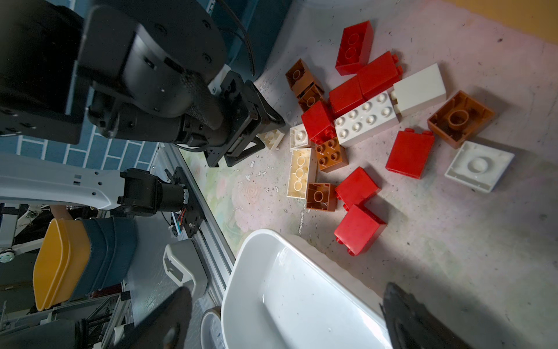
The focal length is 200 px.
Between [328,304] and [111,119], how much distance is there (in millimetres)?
279

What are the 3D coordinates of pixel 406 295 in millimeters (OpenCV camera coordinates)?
(53, 45, 83)

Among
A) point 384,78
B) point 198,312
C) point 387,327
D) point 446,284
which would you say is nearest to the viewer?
point 387,327

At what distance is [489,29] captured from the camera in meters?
0.180

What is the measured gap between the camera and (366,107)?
8.74 inches

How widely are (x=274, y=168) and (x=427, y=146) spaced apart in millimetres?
206

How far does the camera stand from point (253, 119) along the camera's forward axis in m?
0.233

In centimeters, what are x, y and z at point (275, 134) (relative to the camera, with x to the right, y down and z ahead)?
(-0.8, -6.6, 30.9)

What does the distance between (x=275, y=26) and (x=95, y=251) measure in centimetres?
75.8

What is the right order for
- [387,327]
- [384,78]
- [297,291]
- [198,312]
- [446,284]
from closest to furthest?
[387,327] < [446,284] < [384,78] < [297,291] < [198,312]

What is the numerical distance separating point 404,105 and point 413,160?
55 millimetres

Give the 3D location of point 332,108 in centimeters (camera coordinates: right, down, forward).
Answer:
(6.8, -8.7, 25.6)

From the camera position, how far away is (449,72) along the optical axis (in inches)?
7.65

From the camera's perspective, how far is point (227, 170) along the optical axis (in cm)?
40.6

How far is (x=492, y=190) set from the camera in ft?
0.541

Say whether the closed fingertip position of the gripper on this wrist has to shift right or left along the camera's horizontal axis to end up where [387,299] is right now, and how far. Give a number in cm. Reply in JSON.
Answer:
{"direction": "right", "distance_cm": 4.8}

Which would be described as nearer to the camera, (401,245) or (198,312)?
(401,245)

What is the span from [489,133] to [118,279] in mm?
993

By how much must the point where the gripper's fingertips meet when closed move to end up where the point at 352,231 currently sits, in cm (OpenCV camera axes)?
(7.3, -0.1, 10.7)

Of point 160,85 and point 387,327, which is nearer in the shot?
point 387,327

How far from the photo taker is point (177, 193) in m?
0.466

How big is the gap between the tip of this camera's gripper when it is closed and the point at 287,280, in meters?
0.198

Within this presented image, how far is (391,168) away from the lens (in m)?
0.201

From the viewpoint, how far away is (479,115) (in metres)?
0.167

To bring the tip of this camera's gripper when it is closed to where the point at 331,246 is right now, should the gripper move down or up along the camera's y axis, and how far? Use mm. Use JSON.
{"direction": "down", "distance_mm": 27}

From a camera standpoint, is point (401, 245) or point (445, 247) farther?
point (401, 245)

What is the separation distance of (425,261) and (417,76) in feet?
0.559
